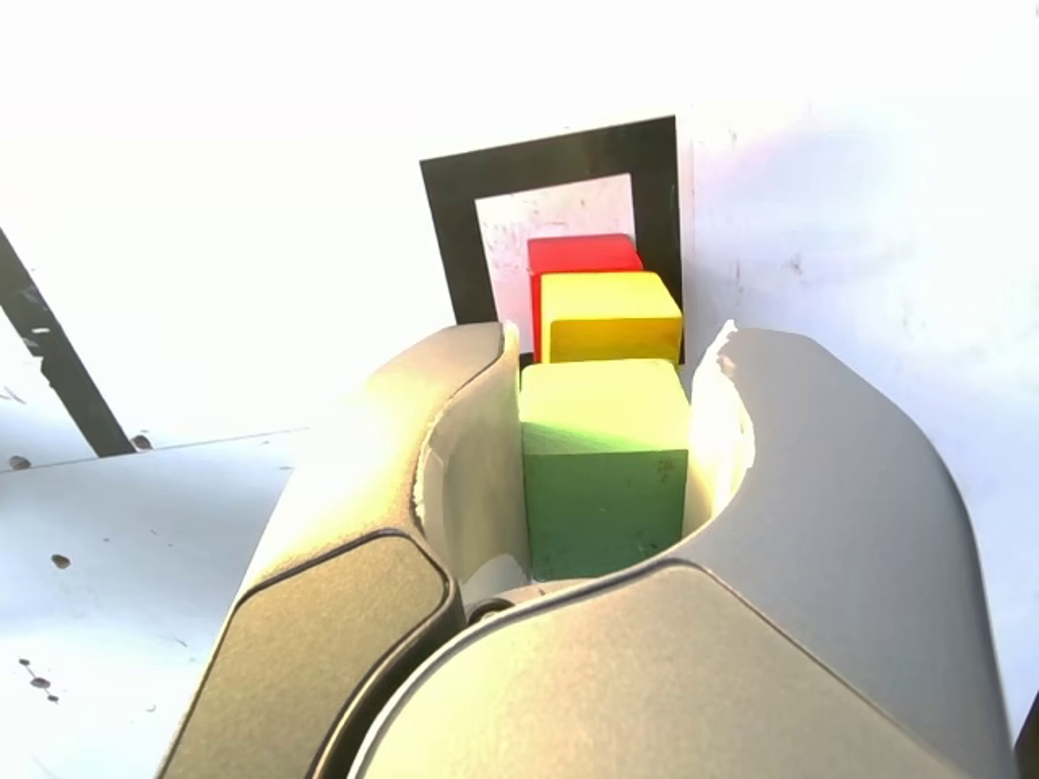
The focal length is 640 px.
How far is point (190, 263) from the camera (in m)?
0.26
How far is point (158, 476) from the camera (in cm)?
31.6
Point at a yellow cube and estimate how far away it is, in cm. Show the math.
Position in the image: (622, 315)
Edges: (542, 315), (680, 318)
Span in pixels = √((680 - 542)² + (318 - 315)²) = 138 px
True span ≈ 3.9 cm
Depth = focal length × true span / span in pixels = 640 × 3.9 / 138 = 18.1 cm
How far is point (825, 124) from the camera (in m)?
0.24
